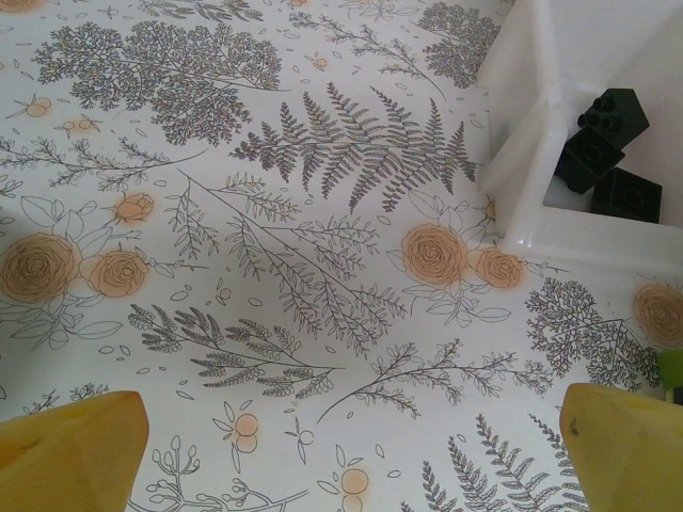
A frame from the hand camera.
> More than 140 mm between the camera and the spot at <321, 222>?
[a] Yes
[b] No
a
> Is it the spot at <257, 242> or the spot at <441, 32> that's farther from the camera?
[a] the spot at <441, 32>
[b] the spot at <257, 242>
a
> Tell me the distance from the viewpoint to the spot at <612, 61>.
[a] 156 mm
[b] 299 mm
b
